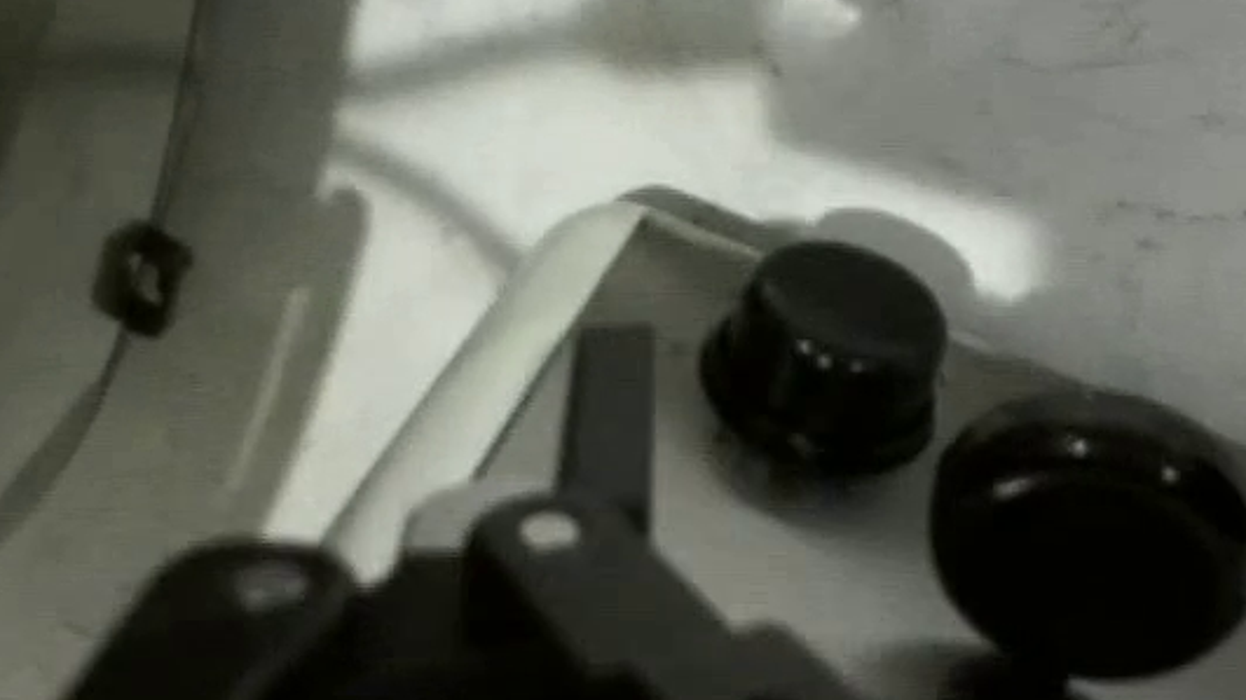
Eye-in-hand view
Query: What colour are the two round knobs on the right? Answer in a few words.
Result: Shiny black
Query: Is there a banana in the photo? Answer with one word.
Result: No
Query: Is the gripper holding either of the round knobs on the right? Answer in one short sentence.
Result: No, it isn't holding either of the knobs.
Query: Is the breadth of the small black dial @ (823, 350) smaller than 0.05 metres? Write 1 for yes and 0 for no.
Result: 1
